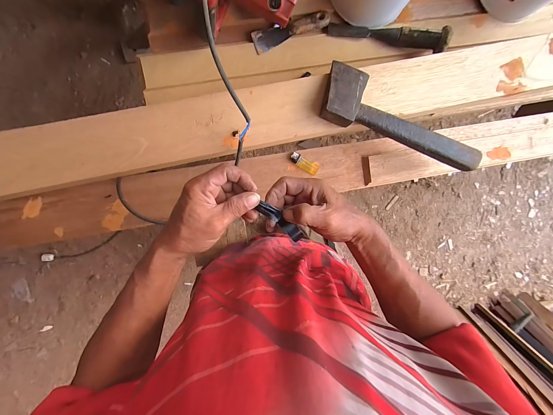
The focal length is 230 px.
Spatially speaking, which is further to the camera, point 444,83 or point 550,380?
point 550,380

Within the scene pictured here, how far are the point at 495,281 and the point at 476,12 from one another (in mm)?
1715

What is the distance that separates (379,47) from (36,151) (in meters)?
0.67

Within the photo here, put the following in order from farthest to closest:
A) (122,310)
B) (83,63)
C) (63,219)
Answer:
(83,63) → (63,219) → (122,310)

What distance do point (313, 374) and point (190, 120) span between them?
417 millimetres

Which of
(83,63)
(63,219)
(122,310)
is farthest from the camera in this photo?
(83,63)

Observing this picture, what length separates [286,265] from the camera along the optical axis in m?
0.36

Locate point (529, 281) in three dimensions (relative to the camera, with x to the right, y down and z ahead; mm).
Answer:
(1722, 506, 1600)

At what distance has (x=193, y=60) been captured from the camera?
473 mm

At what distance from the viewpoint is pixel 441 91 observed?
0.47 meters

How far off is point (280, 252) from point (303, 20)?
1.517 feet

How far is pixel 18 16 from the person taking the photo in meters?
1.09

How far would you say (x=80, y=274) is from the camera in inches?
47.93

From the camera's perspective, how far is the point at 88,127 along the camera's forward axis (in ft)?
1.32

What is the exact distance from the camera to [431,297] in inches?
12.50

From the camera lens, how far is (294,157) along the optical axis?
0.50 meters

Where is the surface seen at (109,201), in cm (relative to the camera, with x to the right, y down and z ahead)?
(-33.4, -1.1, 47.1)

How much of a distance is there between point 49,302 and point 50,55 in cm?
120.4

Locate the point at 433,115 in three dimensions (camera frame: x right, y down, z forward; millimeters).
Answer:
(362, -212, 540)

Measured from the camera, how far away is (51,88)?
1087mm

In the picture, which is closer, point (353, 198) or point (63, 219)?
point (63, 219)

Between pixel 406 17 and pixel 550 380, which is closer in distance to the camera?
pixel 406 17

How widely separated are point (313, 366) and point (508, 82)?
65.7 centimetres
